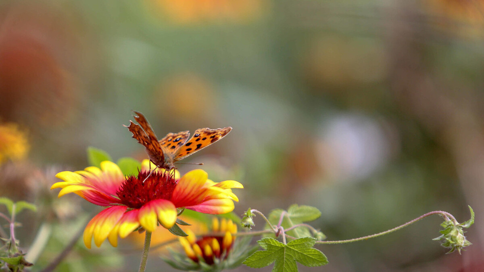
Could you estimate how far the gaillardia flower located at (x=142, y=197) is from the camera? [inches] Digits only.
7.5
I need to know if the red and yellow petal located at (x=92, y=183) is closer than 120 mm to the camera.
No
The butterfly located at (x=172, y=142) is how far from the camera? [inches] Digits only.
8.4
